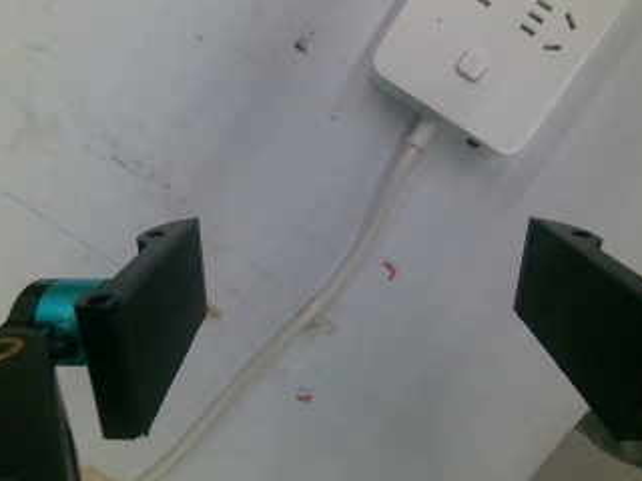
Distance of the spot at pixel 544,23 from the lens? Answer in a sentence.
The camera is separated from the spot at pixel 544,23 by 20.1 centimeters.
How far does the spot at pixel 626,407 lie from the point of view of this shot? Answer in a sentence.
The estimated depth of the spot at pixel 626,407 from the camera is 7.4 centimeters.
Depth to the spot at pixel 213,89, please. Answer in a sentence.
The camera sees the spot at pixel 213,89 at a depth of 24.8 centimeters.
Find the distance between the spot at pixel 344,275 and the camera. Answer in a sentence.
The spot at pixel 344,275 lies at roughly 25.5 centimeters from the camera.
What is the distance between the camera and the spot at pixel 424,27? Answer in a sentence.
The spot at pixel 424,27 appears at a camera distance of 20.6 centimeters.
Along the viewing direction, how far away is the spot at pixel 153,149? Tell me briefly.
The depth at the spot at pixel 153,149 is 25.5 centimeters.
